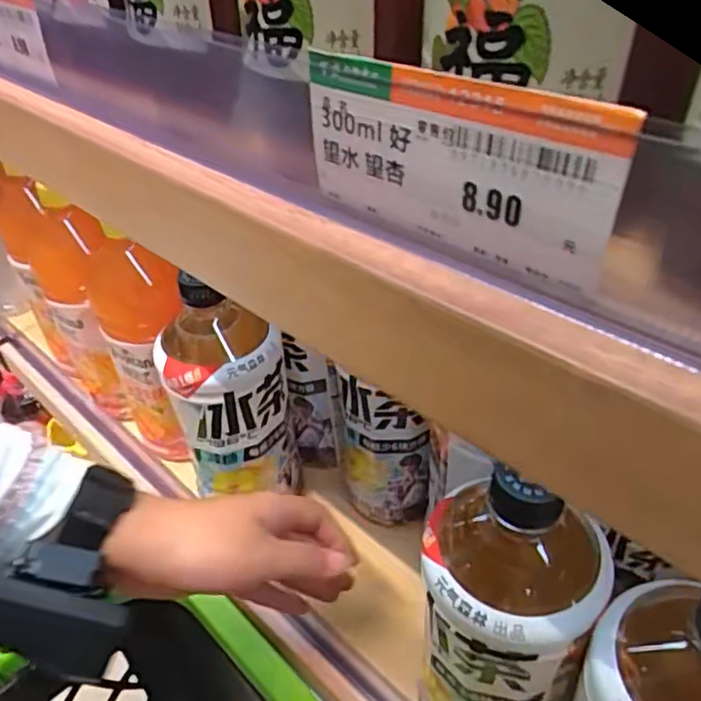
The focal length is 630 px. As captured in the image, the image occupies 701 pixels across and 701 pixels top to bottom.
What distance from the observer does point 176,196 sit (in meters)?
0.198

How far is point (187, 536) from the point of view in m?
0.314

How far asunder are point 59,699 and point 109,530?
312 millimetres

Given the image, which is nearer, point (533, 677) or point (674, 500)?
point (674, 500)

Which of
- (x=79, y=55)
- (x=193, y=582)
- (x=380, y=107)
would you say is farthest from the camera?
(x=193, y=582)

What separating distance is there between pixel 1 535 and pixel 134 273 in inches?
9.97

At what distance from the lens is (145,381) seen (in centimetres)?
51.2

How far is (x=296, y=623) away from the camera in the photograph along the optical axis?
43.5 centimetres

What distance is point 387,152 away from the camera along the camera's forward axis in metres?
0.150

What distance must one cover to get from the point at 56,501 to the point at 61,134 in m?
0.163

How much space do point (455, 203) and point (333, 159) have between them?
0.040 meters

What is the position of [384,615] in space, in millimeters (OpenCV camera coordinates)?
(25, 190, 449)

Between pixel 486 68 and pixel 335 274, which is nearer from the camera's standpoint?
pixel 486 68

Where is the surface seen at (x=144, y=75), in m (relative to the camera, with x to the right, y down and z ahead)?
(-0.074, -0.098, 0.224)

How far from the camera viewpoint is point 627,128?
0.109 metres

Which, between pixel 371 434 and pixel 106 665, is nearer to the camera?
pixel 371 434

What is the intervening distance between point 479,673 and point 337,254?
0.763 ft

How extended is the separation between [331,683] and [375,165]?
376 mm

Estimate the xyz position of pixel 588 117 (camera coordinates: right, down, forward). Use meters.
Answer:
(0.043, -0.042, 0.113)

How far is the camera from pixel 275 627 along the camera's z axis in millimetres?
444

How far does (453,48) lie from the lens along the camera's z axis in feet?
0.439

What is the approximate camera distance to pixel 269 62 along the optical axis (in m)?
0.167

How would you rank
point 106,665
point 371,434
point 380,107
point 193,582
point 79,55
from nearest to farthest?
point 380,107 < point 79,55 < point 193,582 < point 371,434 < point 106,665
